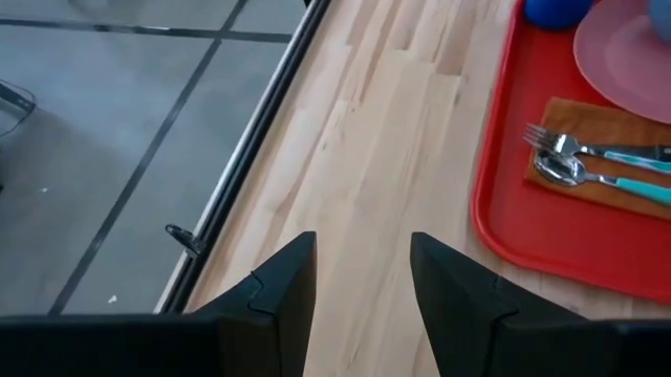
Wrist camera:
Q: To get the napkin at (602, 157) out of the picture by the longest sideways route, do I slide it right or left?
A: left
Q: Suppose the lens faces north horizontally: is the metal fork at (555, 141) more to the east or west of the image centre?
A: east
